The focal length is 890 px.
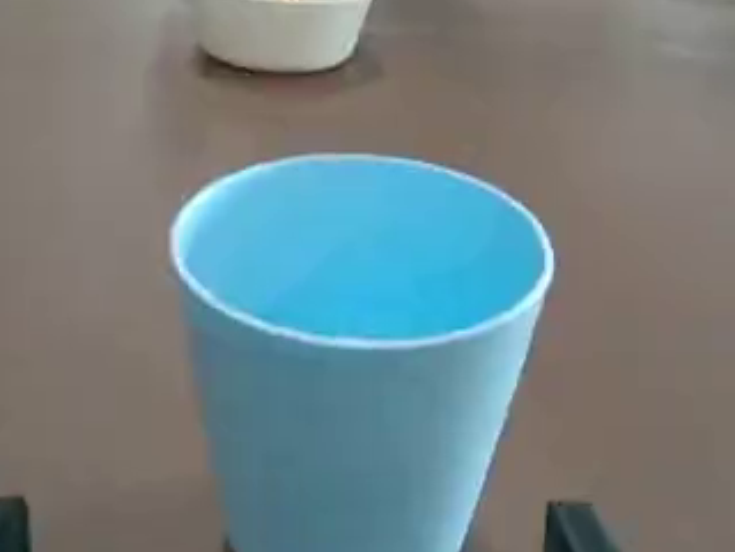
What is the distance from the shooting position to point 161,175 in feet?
1.259

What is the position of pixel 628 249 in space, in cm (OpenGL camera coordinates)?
(10.8, 1.1, -37.2)

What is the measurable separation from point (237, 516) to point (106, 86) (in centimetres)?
33.2

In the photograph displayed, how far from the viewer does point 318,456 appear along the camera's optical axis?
16.8cm

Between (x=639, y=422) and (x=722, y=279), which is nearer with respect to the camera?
(x=639, y=422)

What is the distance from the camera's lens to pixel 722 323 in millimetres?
329

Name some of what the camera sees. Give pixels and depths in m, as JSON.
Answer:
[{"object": "cup", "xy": [364, 410], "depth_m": 0.158}]

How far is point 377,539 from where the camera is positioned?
18.2 centimetres

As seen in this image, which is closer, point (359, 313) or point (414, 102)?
point (359, 313)

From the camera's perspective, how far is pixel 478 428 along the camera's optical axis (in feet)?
0.571

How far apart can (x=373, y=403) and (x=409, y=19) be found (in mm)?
538

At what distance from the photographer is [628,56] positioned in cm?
63.0

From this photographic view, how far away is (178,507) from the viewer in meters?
0.224

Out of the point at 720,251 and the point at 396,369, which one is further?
the point at 720,251

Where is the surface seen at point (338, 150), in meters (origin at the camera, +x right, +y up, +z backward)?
(-0.014, 0.061, -0.433)

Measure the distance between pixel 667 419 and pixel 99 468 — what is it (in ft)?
0.548

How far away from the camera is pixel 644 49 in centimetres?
64.7

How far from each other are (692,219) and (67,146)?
0.933ft
